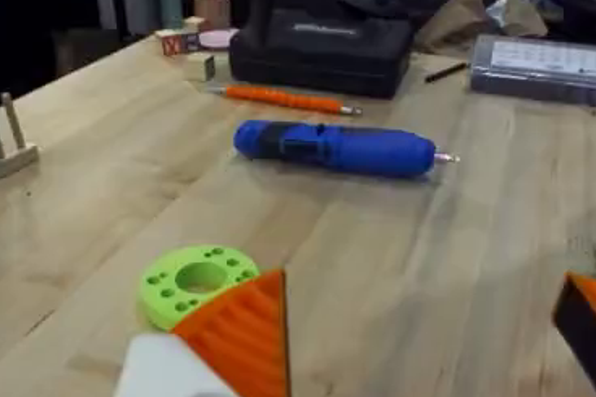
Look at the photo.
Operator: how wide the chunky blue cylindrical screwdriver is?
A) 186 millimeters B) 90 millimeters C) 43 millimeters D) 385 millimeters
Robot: C)
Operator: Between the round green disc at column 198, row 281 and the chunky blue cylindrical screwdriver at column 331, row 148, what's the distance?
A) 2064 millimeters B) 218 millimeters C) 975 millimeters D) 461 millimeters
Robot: B)
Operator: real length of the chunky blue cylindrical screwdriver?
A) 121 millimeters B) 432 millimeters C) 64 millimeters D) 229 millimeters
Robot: D)
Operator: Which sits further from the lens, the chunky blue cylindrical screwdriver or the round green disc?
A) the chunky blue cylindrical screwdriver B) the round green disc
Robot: A)
